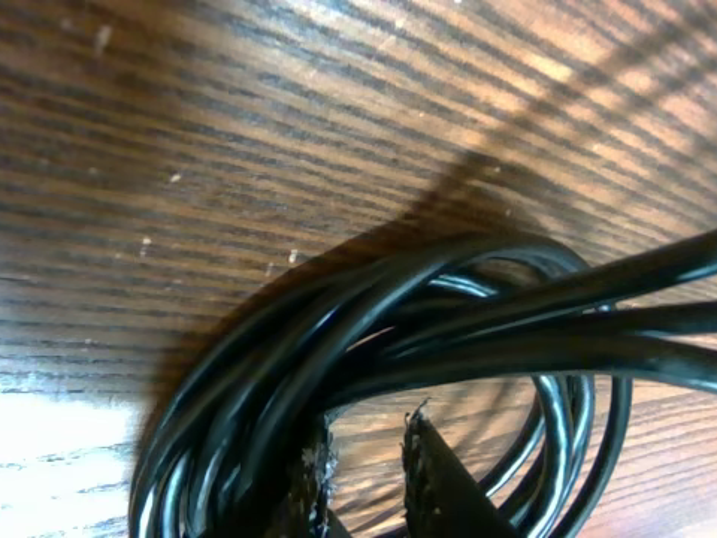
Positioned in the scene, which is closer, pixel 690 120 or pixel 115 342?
pixel 115 342

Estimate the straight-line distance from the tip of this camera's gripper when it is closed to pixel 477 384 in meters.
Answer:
0.037

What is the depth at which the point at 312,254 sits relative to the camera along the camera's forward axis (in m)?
0.081

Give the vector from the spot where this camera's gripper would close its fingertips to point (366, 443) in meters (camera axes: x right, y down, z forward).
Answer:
(0.000, 0.008, 0.020)

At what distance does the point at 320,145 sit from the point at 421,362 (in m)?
0.042

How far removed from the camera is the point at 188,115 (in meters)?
0.063

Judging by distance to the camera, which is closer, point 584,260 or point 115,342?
point 115,342

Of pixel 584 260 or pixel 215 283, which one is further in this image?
pixel 584 260

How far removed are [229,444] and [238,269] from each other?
3.3 cm

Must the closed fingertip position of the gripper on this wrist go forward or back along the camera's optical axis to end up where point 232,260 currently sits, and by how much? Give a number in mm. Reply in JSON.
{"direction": "back", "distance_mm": 19}

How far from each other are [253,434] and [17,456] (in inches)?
1.48

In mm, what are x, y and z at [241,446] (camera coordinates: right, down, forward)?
(-21, 32, 89)

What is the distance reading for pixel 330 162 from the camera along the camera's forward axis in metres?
0.074

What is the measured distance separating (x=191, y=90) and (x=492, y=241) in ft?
0.186

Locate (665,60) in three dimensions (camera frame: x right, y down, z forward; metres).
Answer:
(0.058, -0.039, 0.088)

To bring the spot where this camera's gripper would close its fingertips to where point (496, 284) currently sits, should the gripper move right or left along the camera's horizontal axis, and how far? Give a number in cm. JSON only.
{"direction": "right", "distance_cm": 2.6}

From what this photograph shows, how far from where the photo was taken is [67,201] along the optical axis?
6.3cm

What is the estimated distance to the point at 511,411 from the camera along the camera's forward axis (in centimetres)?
13.4

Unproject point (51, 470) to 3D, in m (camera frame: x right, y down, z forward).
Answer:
(-0.053, 0.034, 0.084)

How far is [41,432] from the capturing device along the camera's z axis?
7.9cm

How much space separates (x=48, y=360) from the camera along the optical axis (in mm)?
73

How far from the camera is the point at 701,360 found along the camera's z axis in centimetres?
6.3

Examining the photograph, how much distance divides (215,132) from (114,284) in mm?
27

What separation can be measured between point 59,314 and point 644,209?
118 mm

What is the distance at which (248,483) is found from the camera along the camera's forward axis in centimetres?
8.6
